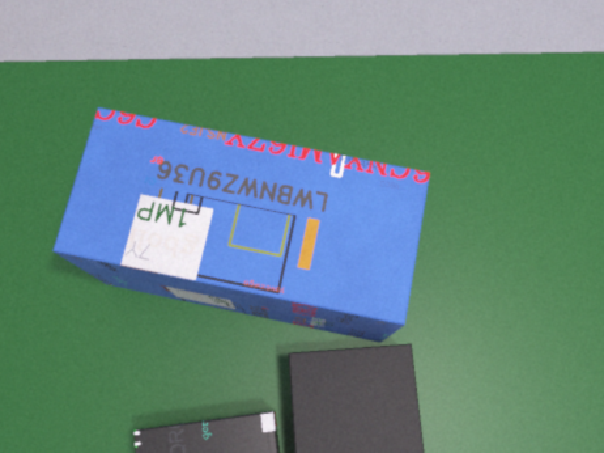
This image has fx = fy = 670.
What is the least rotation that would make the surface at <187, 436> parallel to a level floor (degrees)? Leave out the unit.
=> 0
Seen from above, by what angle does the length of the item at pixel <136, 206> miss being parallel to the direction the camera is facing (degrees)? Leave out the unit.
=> 80
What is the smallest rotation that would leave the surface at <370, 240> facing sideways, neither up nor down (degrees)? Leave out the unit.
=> 90
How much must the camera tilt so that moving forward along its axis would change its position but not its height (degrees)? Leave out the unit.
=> 75
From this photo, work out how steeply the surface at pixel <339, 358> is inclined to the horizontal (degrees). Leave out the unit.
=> 0
